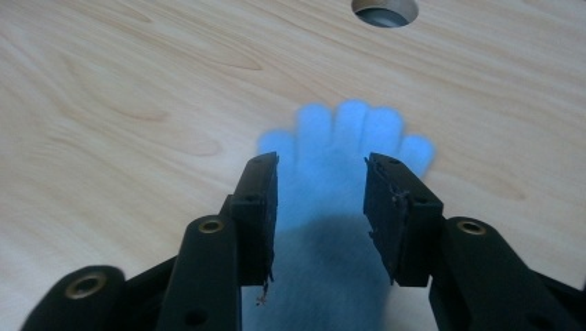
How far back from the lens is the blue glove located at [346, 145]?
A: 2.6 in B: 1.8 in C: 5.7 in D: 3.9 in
C
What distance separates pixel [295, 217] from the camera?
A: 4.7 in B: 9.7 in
A
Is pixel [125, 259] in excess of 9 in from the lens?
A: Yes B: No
B
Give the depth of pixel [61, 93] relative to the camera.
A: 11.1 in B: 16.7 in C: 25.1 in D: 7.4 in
D
